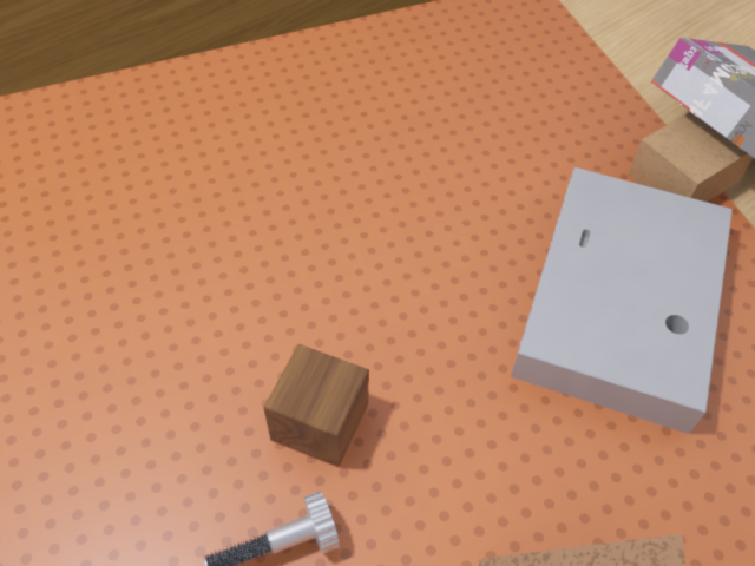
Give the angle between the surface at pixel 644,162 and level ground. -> 90 deg.
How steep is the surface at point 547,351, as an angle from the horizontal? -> 0 deg.
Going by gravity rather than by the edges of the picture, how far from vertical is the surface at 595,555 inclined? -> 47 deg.
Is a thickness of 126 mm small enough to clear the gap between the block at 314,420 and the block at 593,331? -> Nope.
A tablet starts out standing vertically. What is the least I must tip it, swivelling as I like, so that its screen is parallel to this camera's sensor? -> 54 deg.
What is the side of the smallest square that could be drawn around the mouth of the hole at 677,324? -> 11 mm.
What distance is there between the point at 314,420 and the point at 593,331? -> 139 mm.
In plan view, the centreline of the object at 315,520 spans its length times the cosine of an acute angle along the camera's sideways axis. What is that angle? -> 22 deg.
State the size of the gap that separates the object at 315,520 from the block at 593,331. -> 109 mm.
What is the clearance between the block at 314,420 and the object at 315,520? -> 18 mm.
